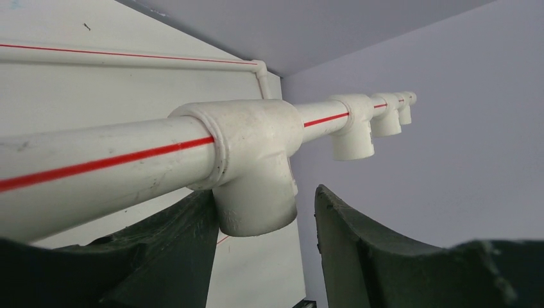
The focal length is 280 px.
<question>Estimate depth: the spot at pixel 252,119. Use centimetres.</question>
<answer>11.6 cm</answer>
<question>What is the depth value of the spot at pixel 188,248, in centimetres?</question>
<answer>9.7 cm</answer>
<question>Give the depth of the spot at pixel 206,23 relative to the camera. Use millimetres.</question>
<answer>618 mm</answer>
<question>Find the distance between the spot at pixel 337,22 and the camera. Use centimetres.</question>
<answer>66.5 cm</answer>
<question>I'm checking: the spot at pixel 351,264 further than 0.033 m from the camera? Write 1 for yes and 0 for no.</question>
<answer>1</answer>
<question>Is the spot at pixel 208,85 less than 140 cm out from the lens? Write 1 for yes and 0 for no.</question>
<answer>1</answer>
